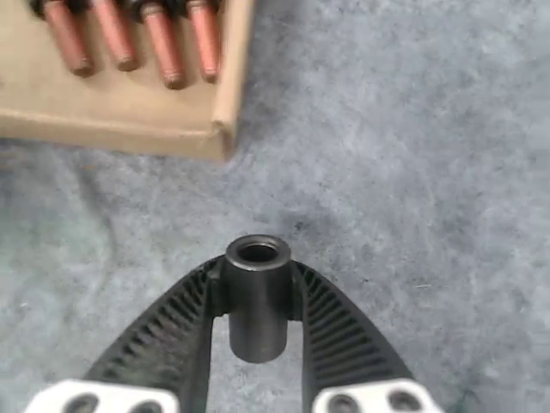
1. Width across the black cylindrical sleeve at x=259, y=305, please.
Approximately 2.2 cm.
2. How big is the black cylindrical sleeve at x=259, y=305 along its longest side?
Best guess, 4.1 cm.
